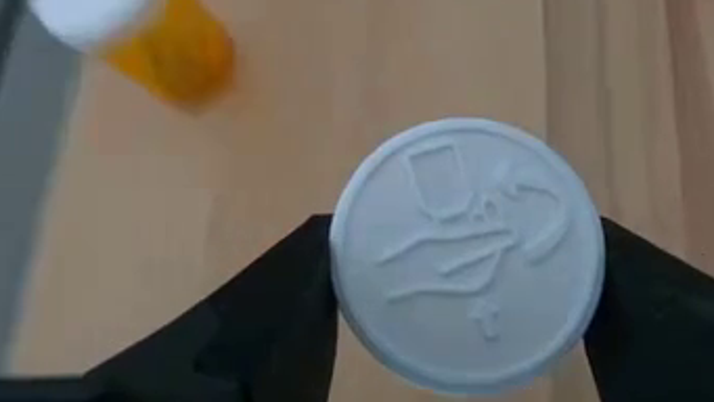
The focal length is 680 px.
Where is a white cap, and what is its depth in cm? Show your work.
Position in the image: (467, 252)
Opposite edges: (466, 118), (466, 394)
Size in pixels = 394 − 118 = 276 px
Actual size ≈ 3.8 cm
Depth = focal length × actual size ÷ size in pixels = 680 × 3.8 ÷ 276 = 9.4 cm
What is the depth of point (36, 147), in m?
1.427
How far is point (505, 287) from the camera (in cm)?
9.1
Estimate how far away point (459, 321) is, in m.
0.090
